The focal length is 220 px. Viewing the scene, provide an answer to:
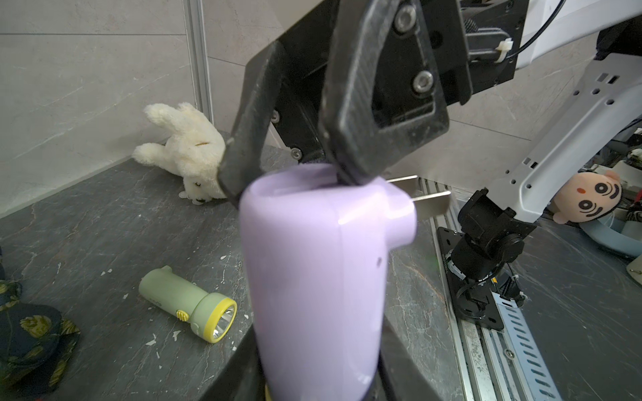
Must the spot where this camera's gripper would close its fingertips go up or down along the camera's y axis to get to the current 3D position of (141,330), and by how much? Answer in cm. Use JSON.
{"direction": "down", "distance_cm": 10.6}

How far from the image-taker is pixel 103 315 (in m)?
0.273

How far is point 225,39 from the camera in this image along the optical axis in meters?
0.647

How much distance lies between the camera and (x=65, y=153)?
16.99 inches

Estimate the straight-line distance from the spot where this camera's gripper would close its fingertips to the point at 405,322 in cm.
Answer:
30.4

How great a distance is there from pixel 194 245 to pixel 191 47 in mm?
571

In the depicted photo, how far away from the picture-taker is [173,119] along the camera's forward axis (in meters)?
0.443

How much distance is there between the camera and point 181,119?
44.6 cm

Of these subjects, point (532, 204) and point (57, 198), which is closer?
point (532, 204)

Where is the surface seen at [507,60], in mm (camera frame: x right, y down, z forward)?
(149, -98, 178)

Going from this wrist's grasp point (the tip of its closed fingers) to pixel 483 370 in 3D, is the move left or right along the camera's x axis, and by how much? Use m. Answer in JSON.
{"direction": "right", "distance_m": 0.221}

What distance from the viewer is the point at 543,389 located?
29.7 cm

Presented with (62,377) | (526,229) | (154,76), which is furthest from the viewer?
(154,76)

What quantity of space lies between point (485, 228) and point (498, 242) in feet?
0.089

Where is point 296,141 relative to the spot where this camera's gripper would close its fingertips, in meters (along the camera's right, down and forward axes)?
(-0.014, -0.077, 0.032)

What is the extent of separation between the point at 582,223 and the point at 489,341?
540 mm

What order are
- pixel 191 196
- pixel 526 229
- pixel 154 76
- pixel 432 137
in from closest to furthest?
1. pixel 432 137
2. pixel 526 229
3. pixel 191 196
4. pixel 154 76

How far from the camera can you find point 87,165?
47.0cm

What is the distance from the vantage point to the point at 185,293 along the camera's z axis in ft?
0.907

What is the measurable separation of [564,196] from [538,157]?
45.3 cm

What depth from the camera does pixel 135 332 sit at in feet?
0.870

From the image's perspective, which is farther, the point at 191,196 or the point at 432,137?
the point at 191,196

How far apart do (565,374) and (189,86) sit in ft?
3.232

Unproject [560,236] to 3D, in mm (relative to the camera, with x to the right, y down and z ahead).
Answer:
(621, 111, 579)

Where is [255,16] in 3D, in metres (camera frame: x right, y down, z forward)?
(-0.173, -0.436, 0.598)

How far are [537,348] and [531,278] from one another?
0.515 ft

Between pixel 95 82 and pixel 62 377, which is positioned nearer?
pixel 62 377
